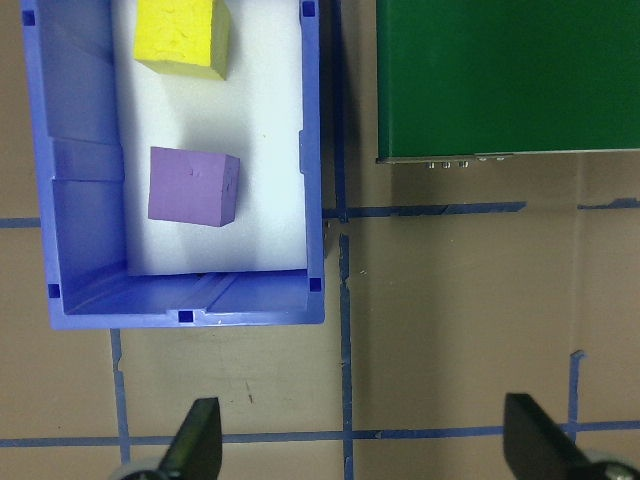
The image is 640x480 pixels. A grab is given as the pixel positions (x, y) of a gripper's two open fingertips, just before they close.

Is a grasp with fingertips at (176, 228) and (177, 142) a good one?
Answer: Yes

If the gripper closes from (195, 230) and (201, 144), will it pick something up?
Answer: Yes

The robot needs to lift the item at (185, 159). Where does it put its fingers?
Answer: [[194, 229], [202, 144]]

